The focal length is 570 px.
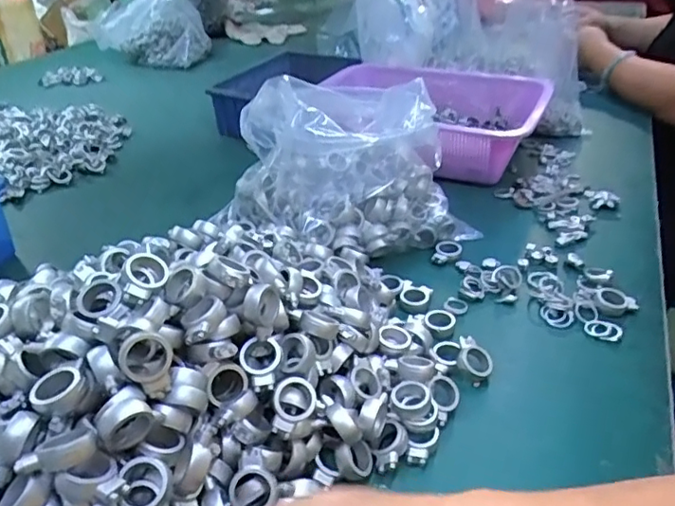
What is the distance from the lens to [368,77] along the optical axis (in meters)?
0.845

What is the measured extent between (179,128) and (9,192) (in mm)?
273

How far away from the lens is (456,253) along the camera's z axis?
21.85 inches

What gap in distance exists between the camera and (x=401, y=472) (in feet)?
1.186

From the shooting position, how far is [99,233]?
0.699 metres

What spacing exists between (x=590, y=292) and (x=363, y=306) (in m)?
0.211

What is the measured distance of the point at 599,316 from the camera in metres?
0.470

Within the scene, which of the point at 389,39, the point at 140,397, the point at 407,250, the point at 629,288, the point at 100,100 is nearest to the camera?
the point at 140,397

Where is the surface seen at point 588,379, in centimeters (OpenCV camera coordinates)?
(18.9, 9.5, 42.6)

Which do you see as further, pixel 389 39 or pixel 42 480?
pixel 389 39

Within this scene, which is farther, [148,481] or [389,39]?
[389,39]

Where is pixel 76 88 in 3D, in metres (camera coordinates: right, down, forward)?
(-0.497, -0.313, 1.079)

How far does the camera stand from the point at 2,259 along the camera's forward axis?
1.877ft

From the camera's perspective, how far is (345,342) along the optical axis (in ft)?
1.281

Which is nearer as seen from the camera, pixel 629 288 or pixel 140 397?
pixel 140 397

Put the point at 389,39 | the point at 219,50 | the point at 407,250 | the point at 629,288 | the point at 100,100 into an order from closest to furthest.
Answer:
1. the point at 629,288
2. the point at 407,250
3. the point at 389,39
4. the point at 100,100
5. the point at 219,50

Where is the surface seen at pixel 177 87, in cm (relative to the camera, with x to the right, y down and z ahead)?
(-29.5, -30.5, 104.6)

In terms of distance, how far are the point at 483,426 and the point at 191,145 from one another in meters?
0.621

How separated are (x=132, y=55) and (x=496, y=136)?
0.869 metres

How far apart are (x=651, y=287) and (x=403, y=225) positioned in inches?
8.94

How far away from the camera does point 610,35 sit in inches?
32.57

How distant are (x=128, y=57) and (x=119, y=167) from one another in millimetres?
510

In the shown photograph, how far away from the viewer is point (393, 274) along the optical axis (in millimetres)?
525
